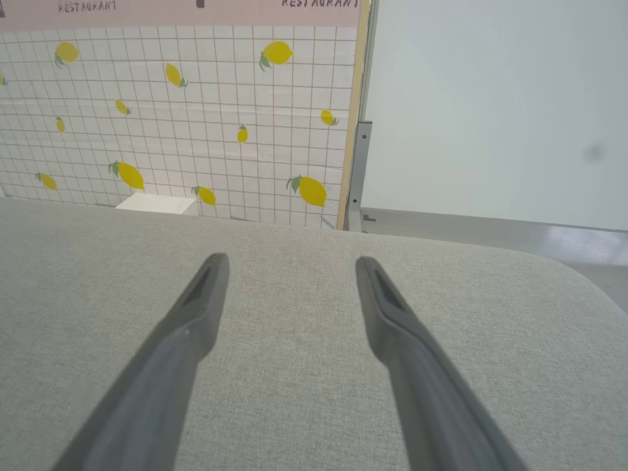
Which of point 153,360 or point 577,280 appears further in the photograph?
point 577,280

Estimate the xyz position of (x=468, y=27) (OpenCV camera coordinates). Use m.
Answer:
(0.396, -0.536, 0.859)

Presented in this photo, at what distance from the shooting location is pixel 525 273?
0.410m

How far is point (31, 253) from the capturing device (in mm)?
360

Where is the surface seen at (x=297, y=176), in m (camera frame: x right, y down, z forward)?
(-0.048, -0.171, 0.944)

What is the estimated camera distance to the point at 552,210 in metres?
1.095

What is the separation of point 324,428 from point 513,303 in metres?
0.245

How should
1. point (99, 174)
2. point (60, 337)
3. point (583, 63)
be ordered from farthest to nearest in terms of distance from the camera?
point (99, 174), point (583, 63), point (60, 337)

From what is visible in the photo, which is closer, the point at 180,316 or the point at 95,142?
the point at 180,316

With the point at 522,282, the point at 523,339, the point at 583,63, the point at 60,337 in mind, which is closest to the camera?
the point at 60,337

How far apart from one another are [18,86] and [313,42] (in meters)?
0.902

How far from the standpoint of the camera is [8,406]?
21.1 centimetres

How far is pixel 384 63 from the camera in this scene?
91.8cm

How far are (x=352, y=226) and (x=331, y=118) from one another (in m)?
0.333

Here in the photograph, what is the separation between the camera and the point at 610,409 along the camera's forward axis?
0.255 meters

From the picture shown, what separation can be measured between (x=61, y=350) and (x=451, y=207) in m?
1.114

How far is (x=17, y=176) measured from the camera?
41.27 inches

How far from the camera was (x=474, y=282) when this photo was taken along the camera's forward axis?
0.381 meters

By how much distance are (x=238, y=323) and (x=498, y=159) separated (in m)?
1.011

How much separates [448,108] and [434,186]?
23.9cm

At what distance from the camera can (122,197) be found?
1.045 meters

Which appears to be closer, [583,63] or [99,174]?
[583,63]

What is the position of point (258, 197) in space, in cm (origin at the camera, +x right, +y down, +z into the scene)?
(-17.1, -11.9, 99.0)
